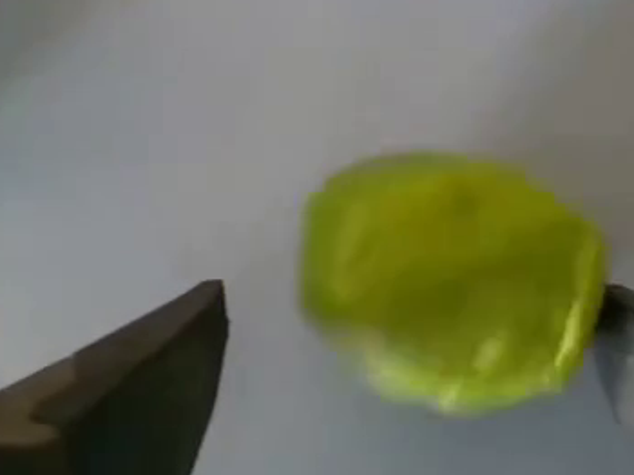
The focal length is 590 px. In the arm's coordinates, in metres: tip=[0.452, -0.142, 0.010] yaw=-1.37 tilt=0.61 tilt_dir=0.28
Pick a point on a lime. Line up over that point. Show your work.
Lime: pixel (451, 281)
Spot straight below the gripper: (410, 308)
Offset right in the image ≈ 0.005 m
Offset up in the image ≈ 0.002 m
Image right, in the arm's axes = (cos(yaw), sin(yaw)) = (cos(-1.37), sin(-1.37)) = (0.199, -0.980)
Image up, in the arm's axes = (-sin(yaw), cos(yaw)) = (0.980, 0.199)
Move = offset right * image right + offset up * image up = 0.005 * (0.199, -0.980) + 0.002 * (0.980, 0.199) = (0.003, -0.005) m
New position = tip + move = (0.452, -0.142) + (0.003, -0.005) = (0.455, -0.147) m
Length of the move = sqrt(0.003^2 + (-0.005)^2) = 0.006 m
Lined up to begin with (within 0.02 m)? 0.006 < 0.02, so yes
